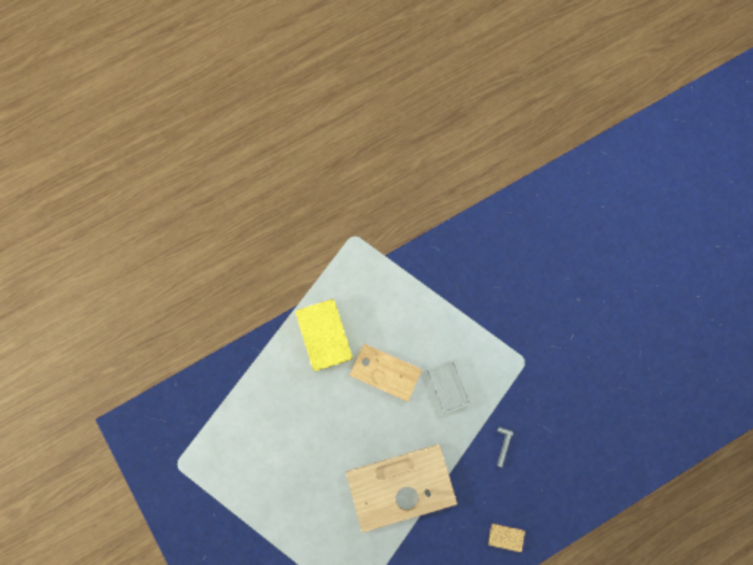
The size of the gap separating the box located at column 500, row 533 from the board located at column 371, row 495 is 0.068 meters.
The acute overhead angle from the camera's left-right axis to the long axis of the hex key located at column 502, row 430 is 72 deg.
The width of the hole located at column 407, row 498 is 0.039 meters.
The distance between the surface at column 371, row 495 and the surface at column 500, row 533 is 0.223 meters.
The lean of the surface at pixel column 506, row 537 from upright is 89 deg.
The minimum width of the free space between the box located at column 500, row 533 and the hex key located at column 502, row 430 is 0.093 meters.
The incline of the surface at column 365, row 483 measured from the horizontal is 0 deg.
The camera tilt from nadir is 10 deg.
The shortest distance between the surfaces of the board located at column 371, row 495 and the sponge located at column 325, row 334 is 0.174 meters.
